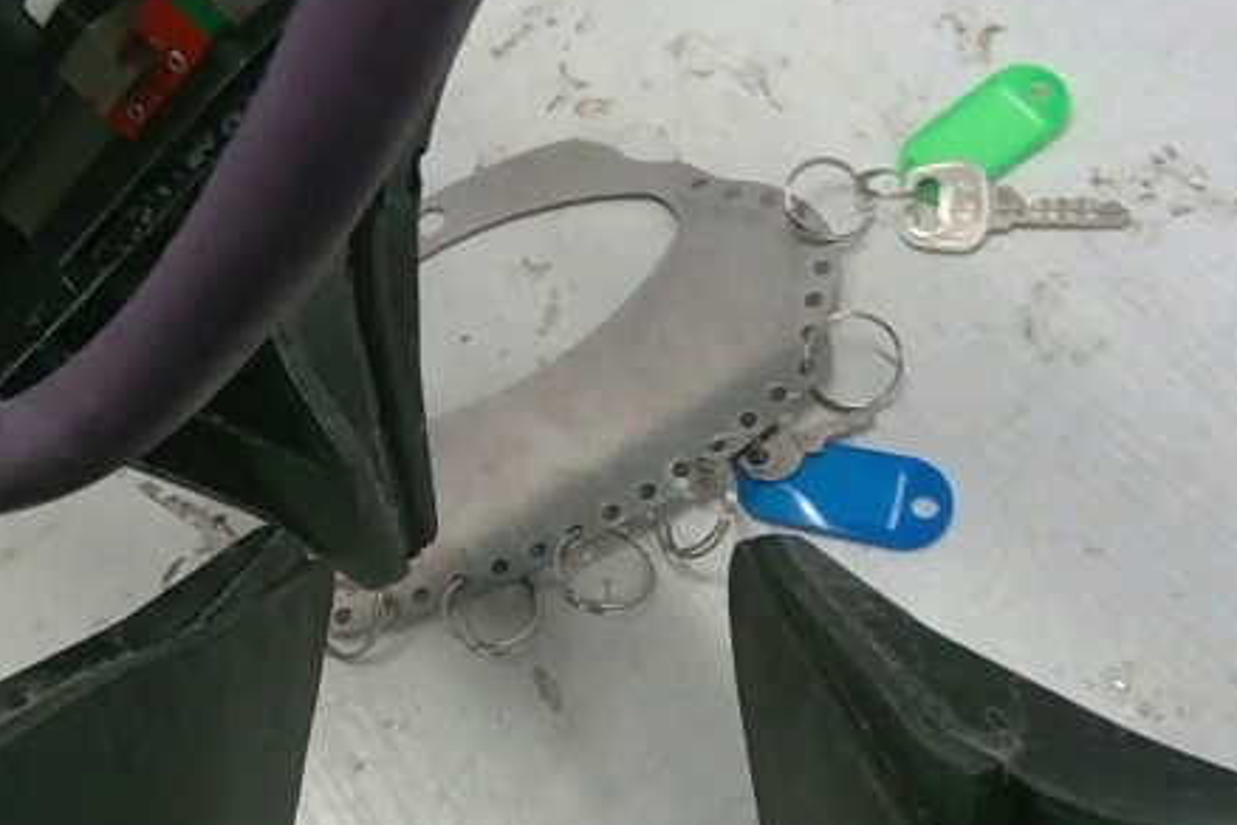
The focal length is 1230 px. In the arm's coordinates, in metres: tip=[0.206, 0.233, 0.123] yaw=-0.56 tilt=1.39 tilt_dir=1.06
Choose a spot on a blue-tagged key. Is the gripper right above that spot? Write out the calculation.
Blue-tagged key: pixel (859, 495)
Spot straight below the gripper: (662, 785)
Offset right in the image ≈ 0.048 m
Offset up in the image ≈ 0.061 m
Image right, in the arm's axes = (cos(yaw), sin(yaw)) = (cos(-0.56), sin(-0.56)) = (0.847, -0.531)
Image up, in the arm's axes = (-sin(yaw), cos(yaw)) = (0.531, 0.847)
Move = offset right * image right + offset up * image up = 0.048 * (0.847, -0.531) + 0.061 * (0.531, 0.847) = (0.073, 0.026) m
Target = tip + move = (0.206, 0.233) + (0.073, 0.026) = (0.279, 0.259) m
Distance to move = sqrt(0.073^2 + 0.026^2) = 0.077 m
Lined up (within 0.02 m)? 0.077 >= 0.02, so no
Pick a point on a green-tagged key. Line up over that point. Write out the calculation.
Green-tagged key: pixel (1009, 117)
Spot straight below the gripper: (662, 785)
Offset right in the image ≈ 0.097 m
Offset up in the image ≈ 0.161 m
Image right, in the arm's axes = (cos(yaw), sin(yaw)) = (cos(-0.56), sin(-0.56)) = (0.847, -0.531)
Image up, in the arm's axes = (-sin(yaw), cos(yaw)) = (0.531, 0.847)
Move = offset right * image right + offset up * image up = 0.097 * (0.847, -0.531) + 0.161 * (0.531, 0.847) = (0.168, 0.085) m
Target = tip + move = (0.206, 0.233) + (0.168, 0.085) = (0.374, 0.318) m
Distance to move = sqrt(0.168^2 + 0.085^2) = 0.188 m
Lined up before the move (within 0.02 m)? 0.188 >= 0.02, so no
